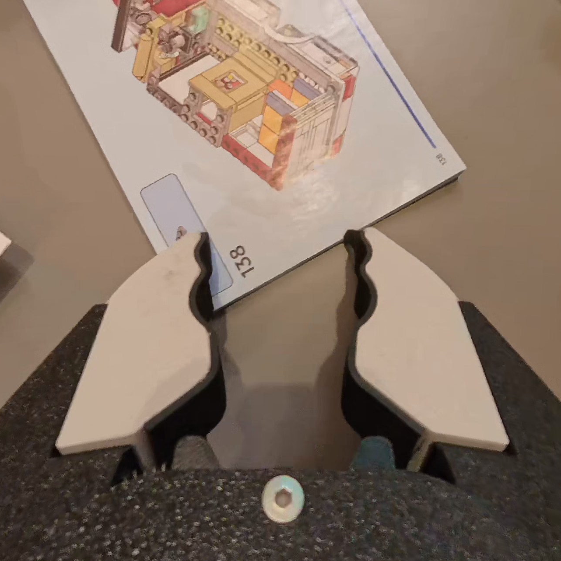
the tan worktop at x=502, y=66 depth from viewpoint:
0.145 metres
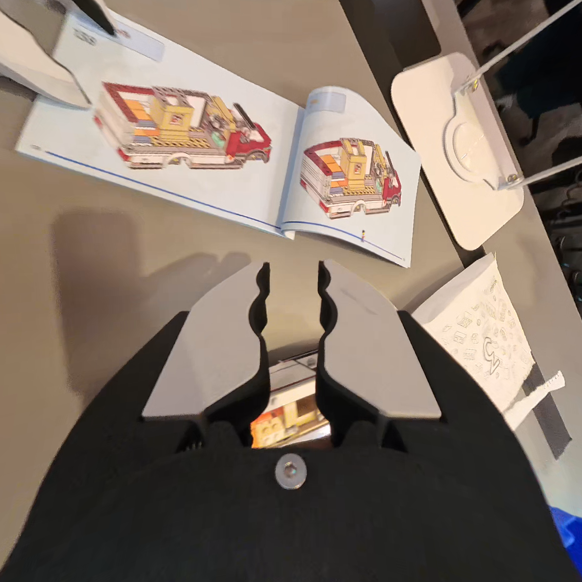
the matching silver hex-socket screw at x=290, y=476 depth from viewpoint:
0.054 metres
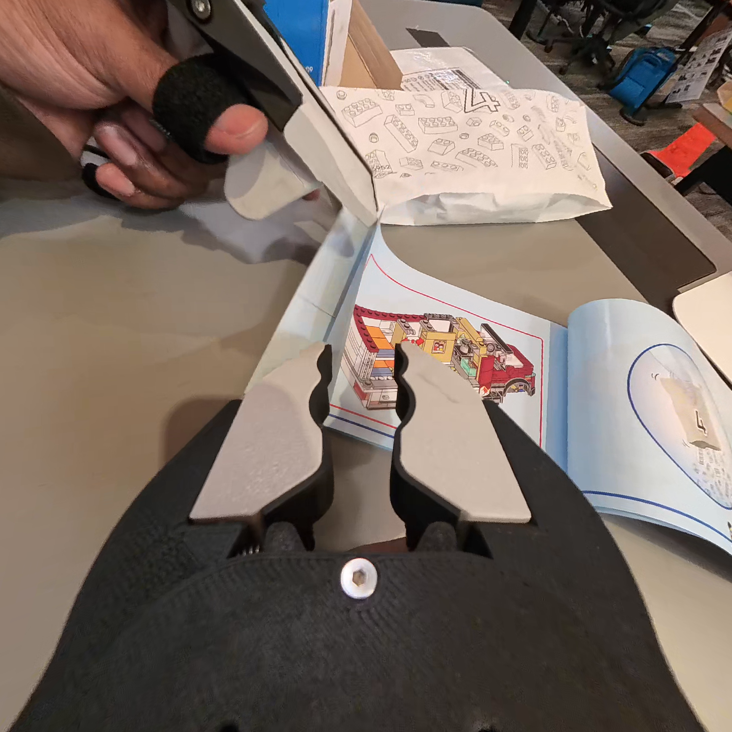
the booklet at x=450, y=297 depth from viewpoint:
0.216 metres
